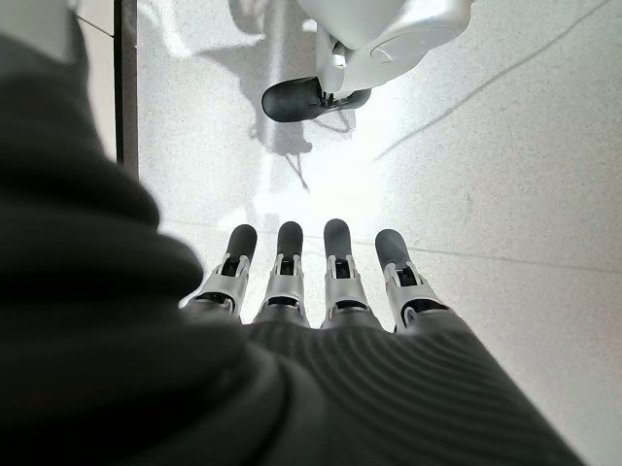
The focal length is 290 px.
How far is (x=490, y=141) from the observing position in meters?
0.450

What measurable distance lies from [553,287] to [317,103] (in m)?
0.497

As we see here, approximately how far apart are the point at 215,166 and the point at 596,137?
601 millimetres

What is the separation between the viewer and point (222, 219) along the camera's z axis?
52.5 cm

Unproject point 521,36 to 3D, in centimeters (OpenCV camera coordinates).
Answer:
(34.5, -29.2, 41.4)

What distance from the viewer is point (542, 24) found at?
407 millimetres

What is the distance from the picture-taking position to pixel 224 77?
1.558 ft

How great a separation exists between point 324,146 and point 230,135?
160mm

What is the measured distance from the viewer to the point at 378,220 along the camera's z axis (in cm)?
49.7

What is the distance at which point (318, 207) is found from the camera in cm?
50.4

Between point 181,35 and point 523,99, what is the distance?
54.1 centimetres

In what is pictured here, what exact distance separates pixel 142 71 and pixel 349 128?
356 millimetres

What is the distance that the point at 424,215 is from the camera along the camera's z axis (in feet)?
1.594

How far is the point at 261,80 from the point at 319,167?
168 mm

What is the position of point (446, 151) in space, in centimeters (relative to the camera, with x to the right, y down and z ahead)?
(25.6, -13.4, 46.1)

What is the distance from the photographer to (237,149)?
1.633 feet

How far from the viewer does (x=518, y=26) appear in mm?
412

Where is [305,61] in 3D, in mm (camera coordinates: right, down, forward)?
(31, -275, 457)
